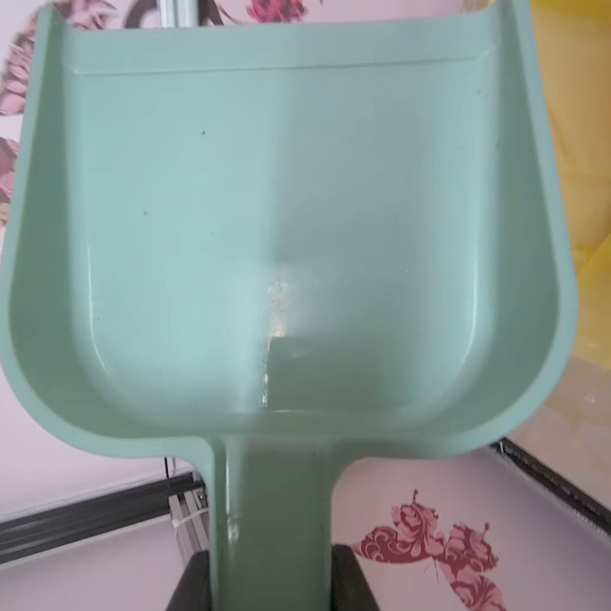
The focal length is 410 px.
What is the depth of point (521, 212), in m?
0.11
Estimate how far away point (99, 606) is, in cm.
41.9
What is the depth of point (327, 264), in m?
0.13
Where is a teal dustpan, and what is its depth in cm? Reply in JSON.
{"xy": [280, 251], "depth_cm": 13.0}
